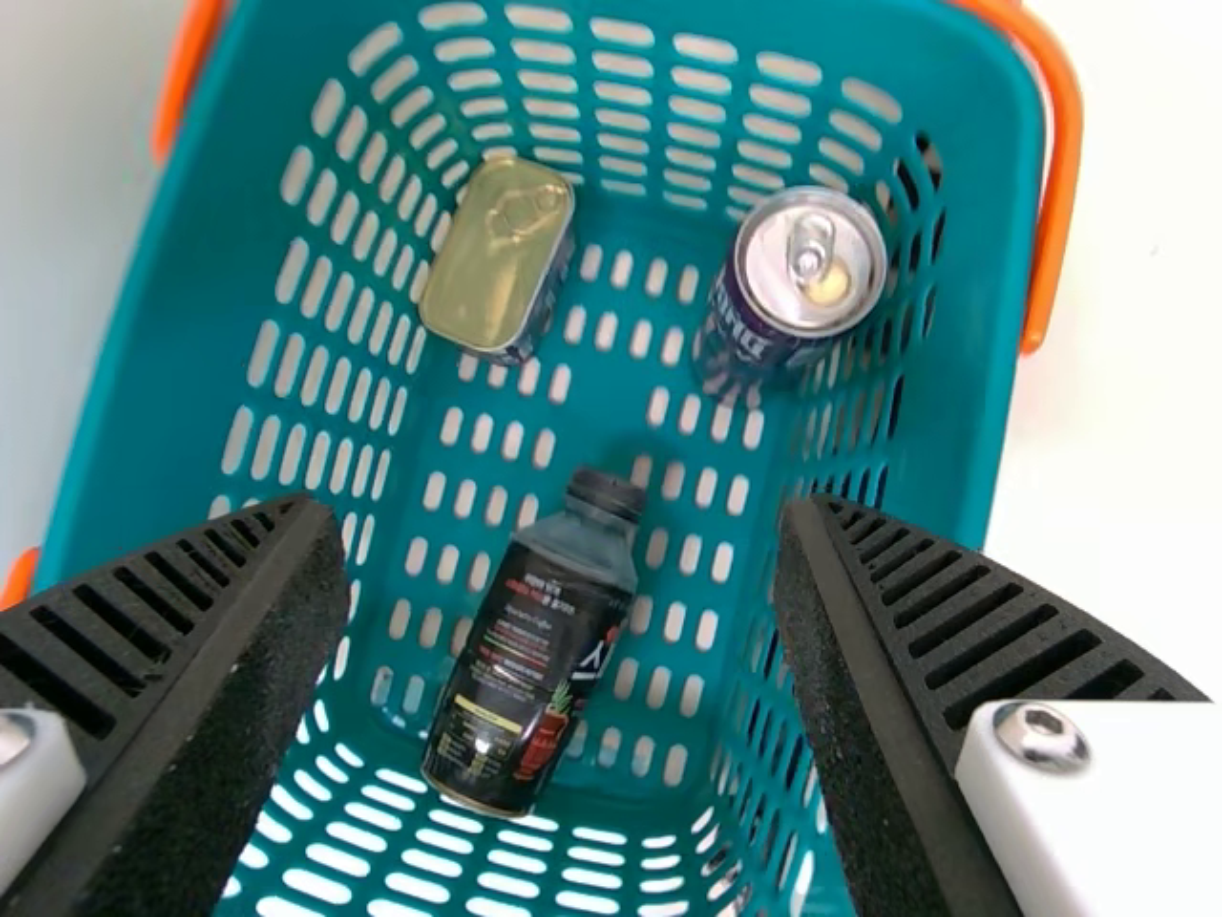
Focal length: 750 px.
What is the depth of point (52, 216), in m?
0.306
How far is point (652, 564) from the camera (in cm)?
40.3
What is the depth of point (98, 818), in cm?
6.3
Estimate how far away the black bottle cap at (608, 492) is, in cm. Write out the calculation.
Physical size ≈ 3.7 cm
Opposite edges: (571, 477), (641, 506)
Apparent size = sqrt((641 - 571)^2 + (506 - 477)^2) = 76 px
Depth = focal length * physical size / apparent size = 750 * 3.7 / 76 = 36.5 cm
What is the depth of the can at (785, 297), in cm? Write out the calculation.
Physical size ≈ 5.0 cm
Opposite edges: (722, 268), (848, 327)
Apparent size = sqrt((848 - 722)^2 + (327 - 268)^2) = 139 px
Depth = focal length * physical size / apparent size = 750 * 5.0 / 139 = 27.0 cm
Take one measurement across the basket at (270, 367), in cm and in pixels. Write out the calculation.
Physical size ≈ 25.7 cm
Opposite edges: (71, 458), (997, 458)
Apparent size = 997 - 71 = 926 px
